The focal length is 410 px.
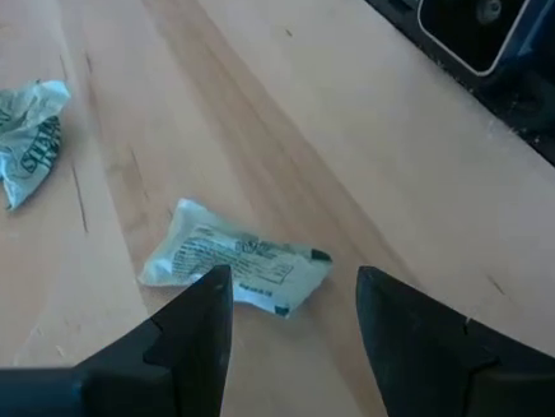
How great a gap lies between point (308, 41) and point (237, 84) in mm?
41

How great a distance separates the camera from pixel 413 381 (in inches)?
3.00

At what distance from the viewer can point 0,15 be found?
22.4 centimetres

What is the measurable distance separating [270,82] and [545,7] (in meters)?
0.098

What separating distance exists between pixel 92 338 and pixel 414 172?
0.118 meters

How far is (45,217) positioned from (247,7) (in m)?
0.142

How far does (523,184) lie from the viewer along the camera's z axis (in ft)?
0.460

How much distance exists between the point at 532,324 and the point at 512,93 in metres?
0.087

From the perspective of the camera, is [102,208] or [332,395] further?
[102,208]

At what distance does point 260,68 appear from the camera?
0.601 feet

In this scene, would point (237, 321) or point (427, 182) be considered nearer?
point (237, 321)

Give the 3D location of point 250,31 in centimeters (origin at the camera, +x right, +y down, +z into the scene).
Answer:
(-1.3, -8.5, 19.9)

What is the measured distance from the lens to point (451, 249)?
12.9 centimetres

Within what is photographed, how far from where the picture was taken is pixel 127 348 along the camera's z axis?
0.205 ft

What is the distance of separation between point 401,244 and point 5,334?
12.6cm

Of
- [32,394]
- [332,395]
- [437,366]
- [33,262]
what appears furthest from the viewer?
[33,262]

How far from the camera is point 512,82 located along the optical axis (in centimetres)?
15.3

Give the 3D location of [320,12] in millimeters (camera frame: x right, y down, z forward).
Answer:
(21, -96, 203)

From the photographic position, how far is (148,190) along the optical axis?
0.150 metres

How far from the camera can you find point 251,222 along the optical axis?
0.139m

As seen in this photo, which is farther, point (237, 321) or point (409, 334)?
point (237, 321)

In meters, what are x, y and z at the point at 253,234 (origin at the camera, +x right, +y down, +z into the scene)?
(-0.008, 0.008, 0.136)

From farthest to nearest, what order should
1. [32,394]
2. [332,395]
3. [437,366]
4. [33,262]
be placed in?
1. [33,262]
2. [332,395]
3. [437,366]
4. [32,394]
